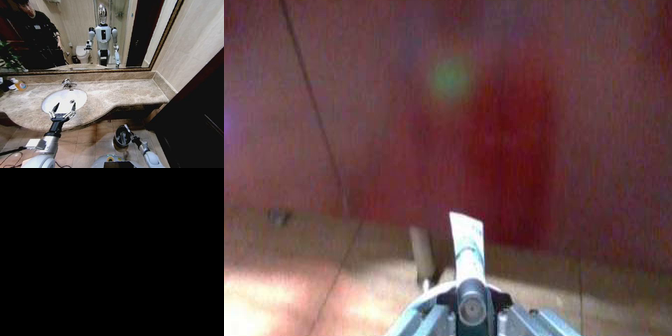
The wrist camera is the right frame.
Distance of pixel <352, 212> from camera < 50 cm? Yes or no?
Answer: no
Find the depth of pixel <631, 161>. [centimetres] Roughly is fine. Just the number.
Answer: 44
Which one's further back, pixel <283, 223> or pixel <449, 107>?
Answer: pixel <283, 223>
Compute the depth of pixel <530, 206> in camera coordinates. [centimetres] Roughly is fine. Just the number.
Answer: 53
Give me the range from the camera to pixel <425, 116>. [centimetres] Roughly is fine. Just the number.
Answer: 50
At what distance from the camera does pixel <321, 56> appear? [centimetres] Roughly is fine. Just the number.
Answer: 50
